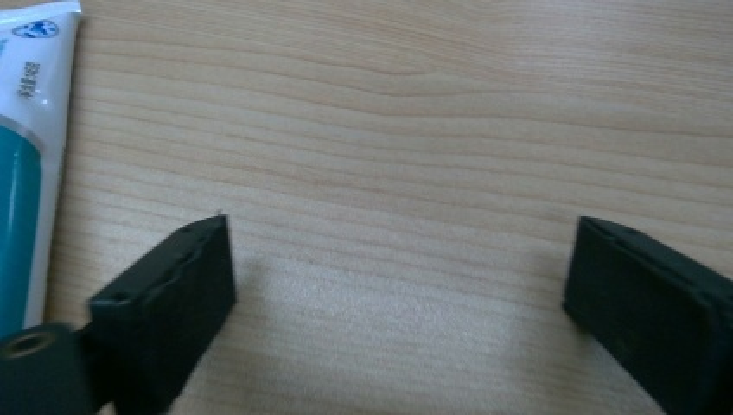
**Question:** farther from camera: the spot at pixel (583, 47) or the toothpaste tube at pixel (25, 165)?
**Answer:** For the spot at pixel (583, 47) versus the toothpaste tube at pixel (25, 165), the deeper object is the spot at pixel (583, 47).

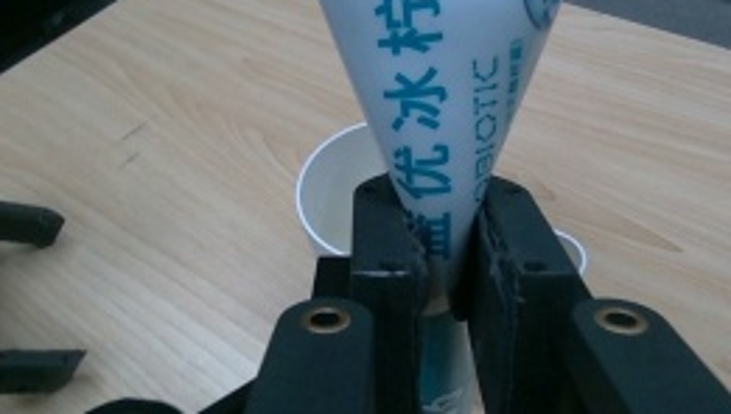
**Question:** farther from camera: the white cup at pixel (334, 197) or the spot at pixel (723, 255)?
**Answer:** For the white cup at pixel (334, 197) versus the spot at pixel (723, 255), the deeper object is the spot at pixel (723, 255).

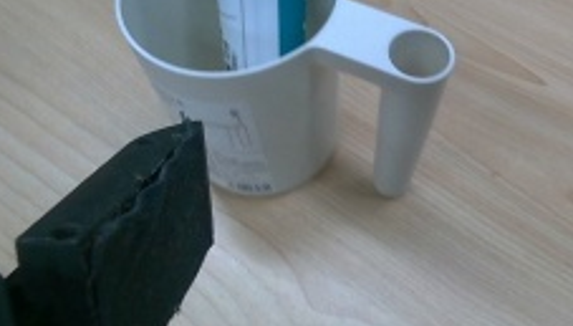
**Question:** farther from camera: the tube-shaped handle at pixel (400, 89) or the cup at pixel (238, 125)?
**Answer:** For the tube-shaped handle at pixel (400, 89) versus the cup at pixel (238, 125), the deeper object is the cup.

